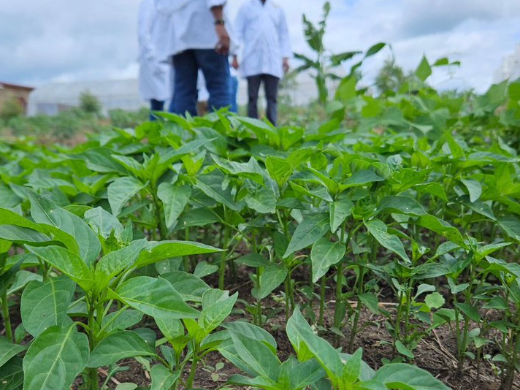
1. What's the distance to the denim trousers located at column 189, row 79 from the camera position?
around 188 in
